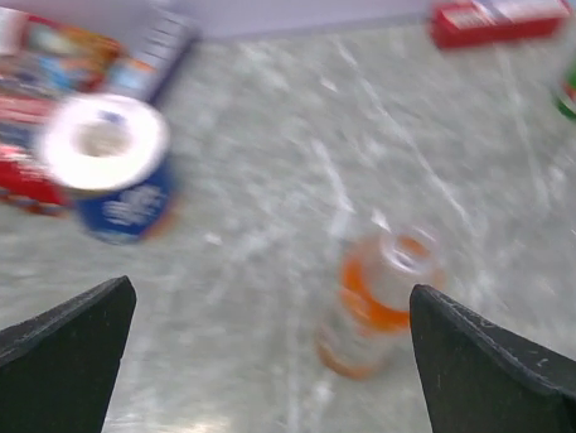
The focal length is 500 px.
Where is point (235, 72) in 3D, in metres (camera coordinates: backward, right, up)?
(-0.617, -0.065, 0.178)

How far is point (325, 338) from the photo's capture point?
1.368ft

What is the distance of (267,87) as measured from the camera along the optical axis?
0.610 metres

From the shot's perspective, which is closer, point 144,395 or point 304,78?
point 144,395

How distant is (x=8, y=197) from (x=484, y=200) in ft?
1.659

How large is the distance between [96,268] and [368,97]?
0.374 m

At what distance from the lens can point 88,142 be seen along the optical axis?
42.3 cm

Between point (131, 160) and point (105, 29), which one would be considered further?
point (105, 29)

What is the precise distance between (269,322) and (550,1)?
22.75 inches

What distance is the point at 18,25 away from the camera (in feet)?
1.769

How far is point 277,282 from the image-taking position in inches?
19.16

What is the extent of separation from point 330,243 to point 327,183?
2.86 inches

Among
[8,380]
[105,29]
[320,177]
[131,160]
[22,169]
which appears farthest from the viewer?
[105,29]

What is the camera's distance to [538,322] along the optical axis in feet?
1.602

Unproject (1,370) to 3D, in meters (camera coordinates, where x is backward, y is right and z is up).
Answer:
(-0.085, -0.050, -0.027)

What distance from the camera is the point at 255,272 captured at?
490 millimetres

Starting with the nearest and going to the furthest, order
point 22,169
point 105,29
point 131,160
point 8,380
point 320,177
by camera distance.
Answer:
1. point 8,380
2. point 131,160
3. point 22,169
4. point 320,177
5. point 105,29

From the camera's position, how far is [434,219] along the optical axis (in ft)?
1.763

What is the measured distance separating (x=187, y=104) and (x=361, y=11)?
277 millimetres

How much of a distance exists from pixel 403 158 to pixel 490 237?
131mm

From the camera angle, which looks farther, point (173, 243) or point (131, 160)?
point (173, 243)

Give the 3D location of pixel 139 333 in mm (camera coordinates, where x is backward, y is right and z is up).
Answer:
(-450, -137, -108)

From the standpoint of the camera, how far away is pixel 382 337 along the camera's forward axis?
0.323 m
